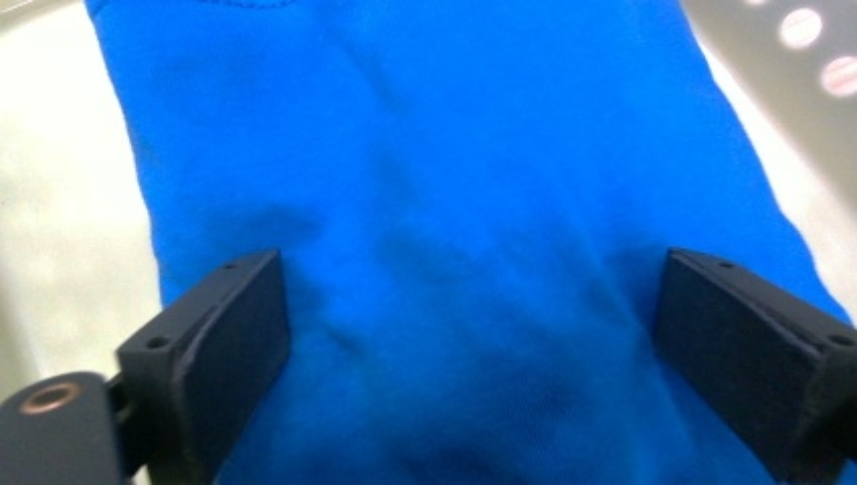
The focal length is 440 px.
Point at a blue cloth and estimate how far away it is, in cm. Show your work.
Location: (473, 152)
Endpoints: (154, 242), (803, 242)
Apparent span = 803 - 154 = 649 px
True span: about 13.0 cm
Distance = focal length * true span / apparent span = 440 * 13.0 / 649 = 8.8 cm
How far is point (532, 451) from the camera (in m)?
0.08
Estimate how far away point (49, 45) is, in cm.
11.9
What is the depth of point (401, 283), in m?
0.08
